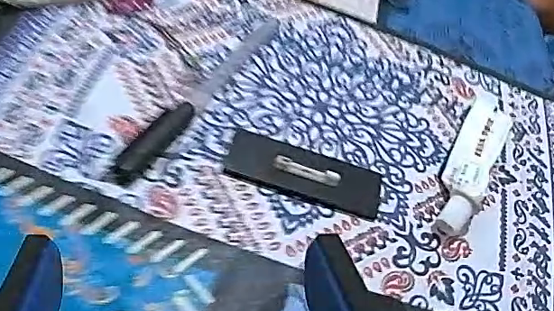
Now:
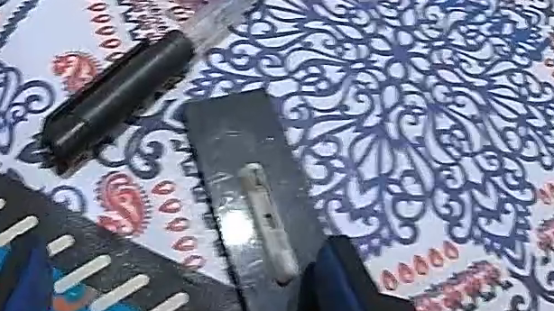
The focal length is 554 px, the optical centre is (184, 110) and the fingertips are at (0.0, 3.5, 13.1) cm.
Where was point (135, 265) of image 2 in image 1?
[174, 235]
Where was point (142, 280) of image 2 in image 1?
[179, 243]
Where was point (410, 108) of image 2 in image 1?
[327, 140]
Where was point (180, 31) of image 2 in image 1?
[187, 101]
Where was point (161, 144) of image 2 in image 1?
[180, 168]
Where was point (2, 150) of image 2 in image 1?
[86, 175]
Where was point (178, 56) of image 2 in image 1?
[187, 116]
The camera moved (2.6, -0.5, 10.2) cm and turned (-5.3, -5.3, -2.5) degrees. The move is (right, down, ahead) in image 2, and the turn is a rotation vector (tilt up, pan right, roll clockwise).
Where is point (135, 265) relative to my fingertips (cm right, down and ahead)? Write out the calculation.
Match in image 1: (174, 235)
Lens distortion: small
Without the rotation = (174, 235) rotated by (5.3, 5.3, 2.5) degrees = (221, 183)
Disparity in x = 221 - 135 = 86 px
Pixels from centre = 221 - 184 = 37 px
Depth = (focal length * move right - pixels from centre * move ahead) / disparity = (554 * 2.6 - 37 * 10.2) / 86 = (1440.4 - 377.4) / 86 = 1063 / 86 = 12.4 cm
Right of the camera ≈ -1.1 cm
Down from the camera ≈ 3.6 cm
From the fingertips = (right, down, depth) - fingertips = (-1.1, 3.6, 12.4) - (0.0, 3.5, 13.1) = (-1.1, 0.1, -0.7) cm
Would closing now pinch that exact spot? yes
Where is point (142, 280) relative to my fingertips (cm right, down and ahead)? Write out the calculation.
Match in image 1: (179, 243)
Lens distortion: small
Without the rotation = (179, 243) rotated by (5.3, 5.3, 2.5) degrees = (225, 191)
Disparity in y = 191 - 280 = -89 px
Pixels from centre = 191 - 110 = 81 px
Depth = (focal length * move down - pixels from centre * move ahead) / disparity = (554 * (-0.5) - 81 * 10.2) / (-89) = (-277 - 826.2) / (-89) = -1103.2 / (-89) = 12.4 cm
Right of the camera ≈ -1.0 cm
Down from the camera ≈ 4.0 cm
From the fingertips = (right, down, depth) - fingertips = (-1.0, 4.0, 12.4) - (0.0, 3.5, 13.1) = (-1.0, 0.5, -0.7) cm
Would closing now pinch that exact spot? yes
